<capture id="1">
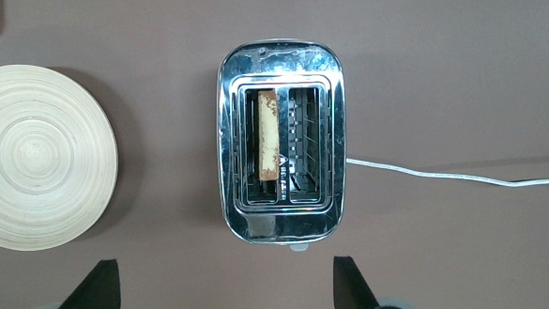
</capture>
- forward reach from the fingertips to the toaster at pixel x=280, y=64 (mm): 276
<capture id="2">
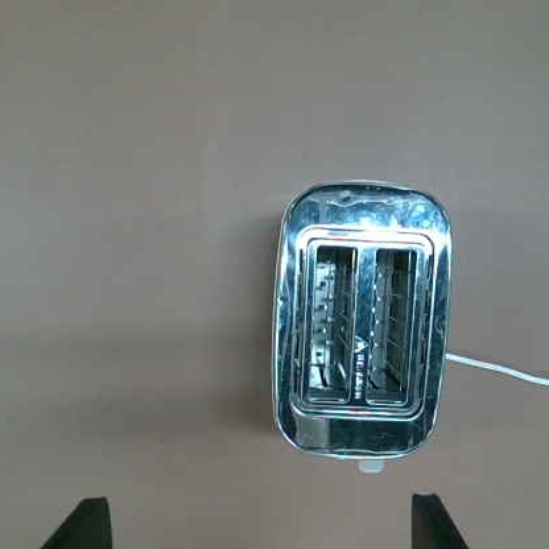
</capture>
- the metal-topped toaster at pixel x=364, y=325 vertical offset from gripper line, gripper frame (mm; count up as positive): 20
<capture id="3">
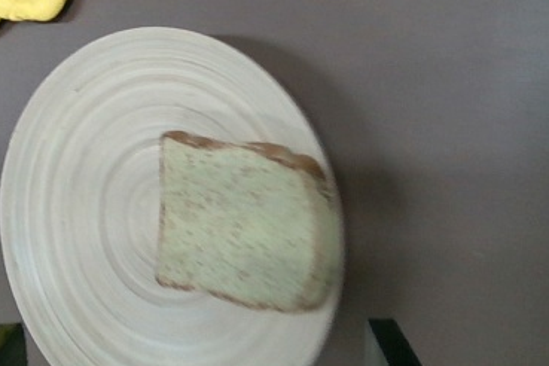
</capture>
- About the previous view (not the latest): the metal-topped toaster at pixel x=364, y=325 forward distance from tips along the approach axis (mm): 298
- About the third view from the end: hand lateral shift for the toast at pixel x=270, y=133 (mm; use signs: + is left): -34
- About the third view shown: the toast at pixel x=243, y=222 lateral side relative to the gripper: right
